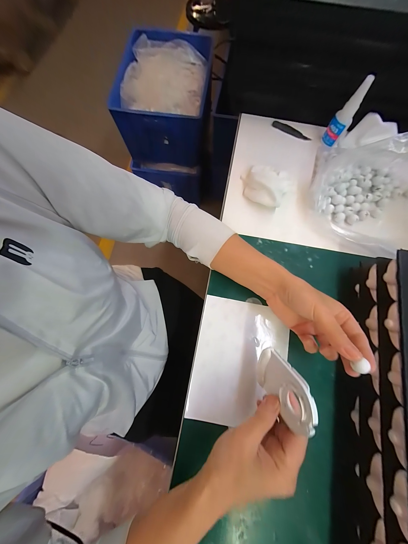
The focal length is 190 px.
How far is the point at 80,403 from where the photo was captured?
0.693 ft

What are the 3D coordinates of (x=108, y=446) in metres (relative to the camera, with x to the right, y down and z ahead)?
(-0.417, 0.758, 0.812)

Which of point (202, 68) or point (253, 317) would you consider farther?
point (202, 68)

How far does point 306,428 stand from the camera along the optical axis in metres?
0.173

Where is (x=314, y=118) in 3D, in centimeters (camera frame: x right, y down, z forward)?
(22.8, -31.7, 38.6)

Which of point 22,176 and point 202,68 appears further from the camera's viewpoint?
point 202,68

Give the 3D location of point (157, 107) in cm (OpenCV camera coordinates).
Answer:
(-21.8, -77.3, 87.8)

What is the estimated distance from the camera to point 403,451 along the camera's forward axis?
0.196m

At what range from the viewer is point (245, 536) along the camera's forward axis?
9.11 inches

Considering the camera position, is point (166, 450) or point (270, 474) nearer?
point (270, 474)

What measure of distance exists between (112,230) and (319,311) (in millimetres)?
280

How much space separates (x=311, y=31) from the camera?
0.276 meters

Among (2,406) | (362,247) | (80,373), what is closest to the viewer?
(2,406)

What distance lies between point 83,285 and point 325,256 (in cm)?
37.2

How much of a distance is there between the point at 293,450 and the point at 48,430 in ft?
0.764

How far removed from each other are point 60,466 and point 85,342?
91.0 centimetres

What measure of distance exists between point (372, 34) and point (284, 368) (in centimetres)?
49.0

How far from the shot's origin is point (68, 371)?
200 millimetres

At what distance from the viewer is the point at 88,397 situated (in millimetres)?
220

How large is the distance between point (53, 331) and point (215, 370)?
0.210 metres

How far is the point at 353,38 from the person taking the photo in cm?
28.2

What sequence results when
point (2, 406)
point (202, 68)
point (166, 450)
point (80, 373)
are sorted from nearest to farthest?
1. point (2, 406)
2. point (80, 373)
3. point (166, 450)
4. point (202, 68)

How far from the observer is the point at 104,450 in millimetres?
800
